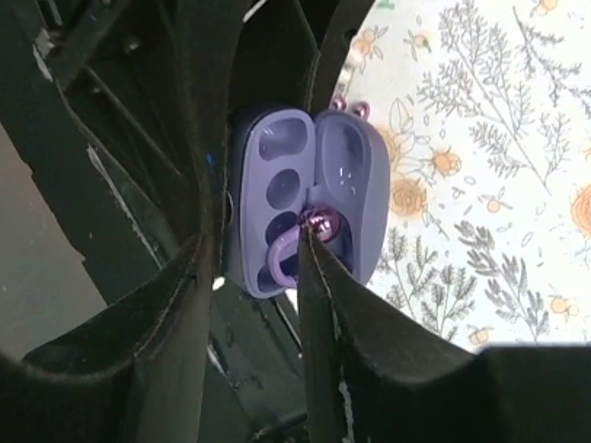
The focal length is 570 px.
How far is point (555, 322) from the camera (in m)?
0.423
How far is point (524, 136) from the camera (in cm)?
41.3
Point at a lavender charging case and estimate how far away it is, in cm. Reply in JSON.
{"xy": [296, 162], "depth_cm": 17.6}
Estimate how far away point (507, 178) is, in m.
0.417
